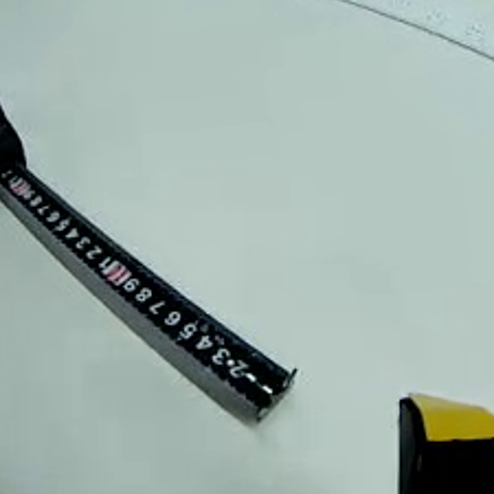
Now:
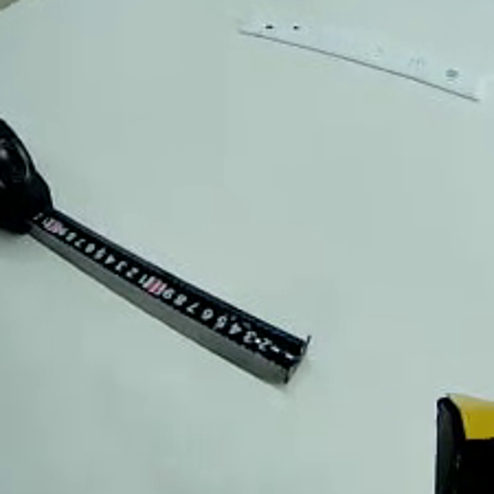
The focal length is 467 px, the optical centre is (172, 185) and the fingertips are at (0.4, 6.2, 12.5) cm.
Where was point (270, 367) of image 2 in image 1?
[240, 401]
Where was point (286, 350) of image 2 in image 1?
[264, 381]
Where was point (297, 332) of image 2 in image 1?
[279, 363]
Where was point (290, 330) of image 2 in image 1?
[271, 358]
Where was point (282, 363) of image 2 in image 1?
[257, 398]
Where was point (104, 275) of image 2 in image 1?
[62, 251]
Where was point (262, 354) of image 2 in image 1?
[232, 382]
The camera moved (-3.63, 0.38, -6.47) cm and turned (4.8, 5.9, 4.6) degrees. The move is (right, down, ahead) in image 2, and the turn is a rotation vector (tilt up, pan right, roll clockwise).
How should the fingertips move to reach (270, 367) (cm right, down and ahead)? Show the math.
In image 1: (240, 401)
Lens distortion: noticeable, but triangulation still works here
With the camera's turn undone = (240, 401) rotated by (-4.8, -5.9, -4.6) degrees = (213, 443)
Shift in y = 443 − 367 = 76 px
Pixels from centre = 443 − 185 = 258 px
Depth = (focal length × move down − pixels from centre × move ahead) ÷ shift = (467 × 0.38 − 258 × (-6.47)) ÷ 76 = (177.46 − (-1669.26)) ÷ 76 = 1846.72 ÷ 76 = 24.3 cm
Right of the camera ≈ 5.5 cm
Down from the camera ≈ 10.2 cm
Offset = (right, down, depth) − fingertips = (5.5, 10.2, 24.3) − (0.4, 6.2, 12.5) = (5.1, 4.0, 11.8) cm
Would closing now pinch that exact spot? no
